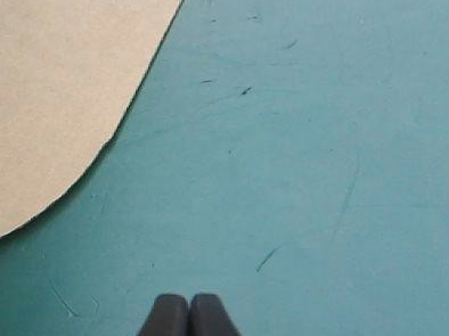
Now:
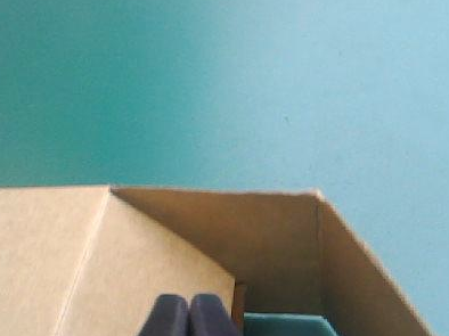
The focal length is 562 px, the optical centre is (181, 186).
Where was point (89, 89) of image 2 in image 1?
out of view
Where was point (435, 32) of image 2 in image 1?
out of view
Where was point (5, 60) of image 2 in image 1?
out of view
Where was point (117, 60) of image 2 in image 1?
out of view
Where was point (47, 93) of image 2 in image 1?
out of view
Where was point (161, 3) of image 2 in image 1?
out of view
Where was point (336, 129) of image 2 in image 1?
out of view
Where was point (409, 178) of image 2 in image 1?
out of view
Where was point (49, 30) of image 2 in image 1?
out of view
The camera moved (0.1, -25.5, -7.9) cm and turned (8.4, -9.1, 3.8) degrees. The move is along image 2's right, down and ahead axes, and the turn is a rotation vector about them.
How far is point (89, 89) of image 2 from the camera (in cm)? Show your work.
Same point in image 1: out of view, so can't triangulate
Estimated depth ≈ 58.0 cm
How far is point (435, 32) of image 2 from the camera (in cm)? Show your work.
Same point in image 1: out of view, so can't triangulate
Estimated depth ≈ 53.2 cm
